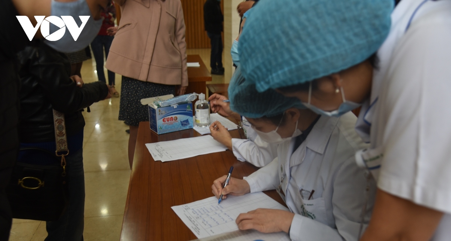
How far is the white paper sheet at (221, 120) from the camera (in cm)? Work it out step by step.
Endpoints: (193, 128), (233, 121)
Real span ≈ 24.8 cm
Span in pixels = sqrt((233 - 193)^2 + (128 - 121)^2) = 41 px
Focal length ≈ 320 px
Depth = focal length * real span / span in pixels = 320 * 24.8 / 41 = 193.6 cm
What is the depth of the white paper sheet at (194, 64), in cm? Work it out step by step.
Endpoints: (186, 64), (199, 64)
Real span ≈ 15.7 cm
Span in pixels = 199 - 186 = 13 px
Depth = focal length * real span / span in pixels = 320 * 15.7 / 13 = 386.5 cm
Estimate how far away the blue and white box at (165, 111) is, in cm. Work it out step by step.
Endpoints: (141, 99), (195, 99)
Real span ≈ 31.0 cm
Span in pixels = 195 - 141 = 54 px
Depth = focal length * real span / span in pixels = 320 * 31.0 / 54 = 183.7 cm
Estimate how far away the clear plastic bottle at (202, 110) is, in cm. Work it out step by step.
Endpoints: (202, 93), (202, 127)
Real span ≈ 19.9 cm
Span in pixels = 127 - 93 = 34 px
Depth = focal length * real span / span in pixels = 320 * 19.9 / 34 = 187.3 cm
